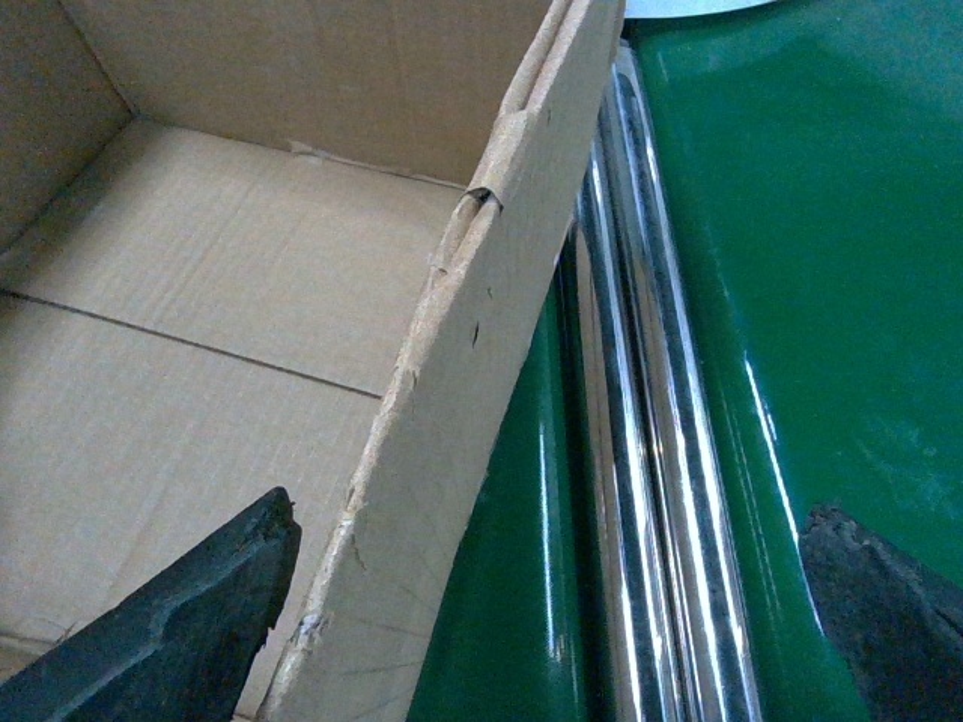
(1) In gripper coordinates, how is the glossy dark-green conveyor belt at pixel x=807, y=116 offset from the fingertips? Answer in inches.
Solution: right: 8.2 inches, up: 0.6 inches, forward: 15.2 inches
